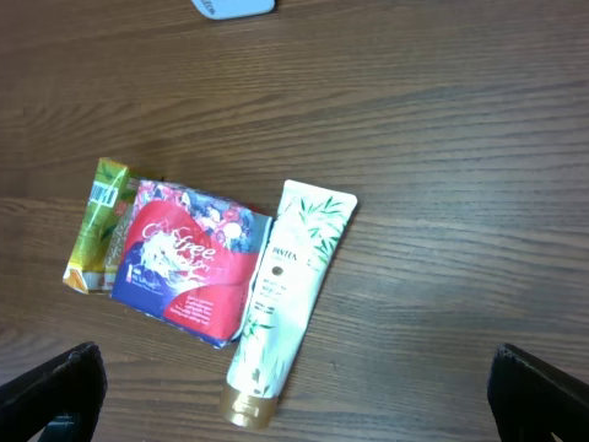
[INFO] end effector approach distance the barcode at [103, 192] (inches): 11.3
[INFO] the barcode at [103, 192] left-right relation to gripper: left
